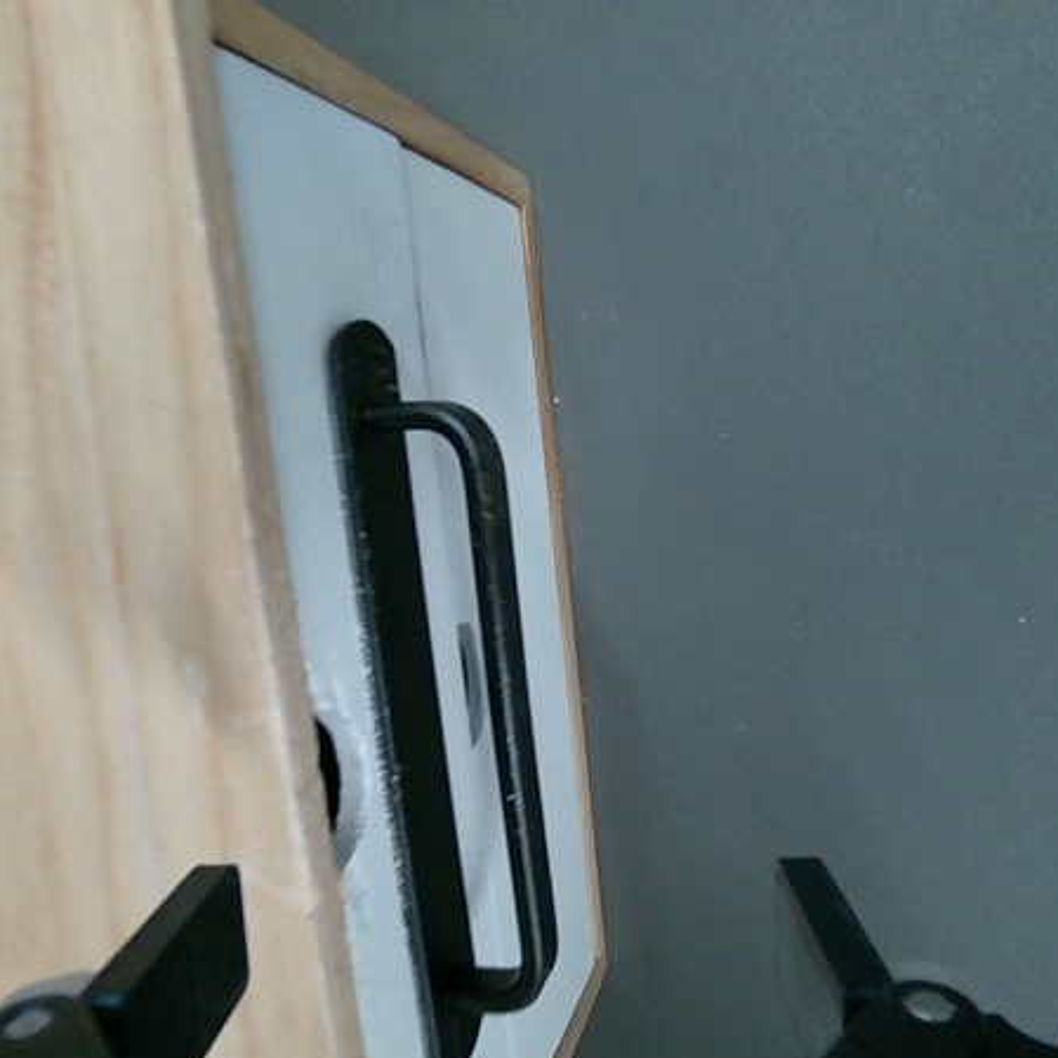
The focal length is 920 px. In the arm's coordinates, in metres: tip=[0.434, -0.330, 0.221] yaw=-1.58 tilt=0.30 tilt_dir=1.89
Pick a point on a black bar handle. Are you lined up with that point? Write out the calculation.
Black bar handle: at (493, 990)
Where the gripper would land: (700, 626)
Error right in the image ~ -0.033 m
Error up in the image ~ -0.068 m
Image right, in the arm's axes = (cos(yaw), sin(yaw)) = (cos(-1.58), sin(-1.58)) = (-0.009, -1.000)
Image up, in the arm's axes = (-sin(yaw), cos(yaw)) = (1.000, -0.009)
Move = error right * image right + error up * image up = -0.033 * (-0.009, -1.000) + (-0.068) * (1.000, -0.009) = (-0.068, 0.034) m
Target = tip + move = (0.434, -0.330) + (-0.068, 0.034) = (0.366, -0.296) m
Length of the move = sqrt((-0.068)**2 + 0.034**2) = 0.076 m
Lined up (within 0.02 m)? 0.076 >= 0.02, so no
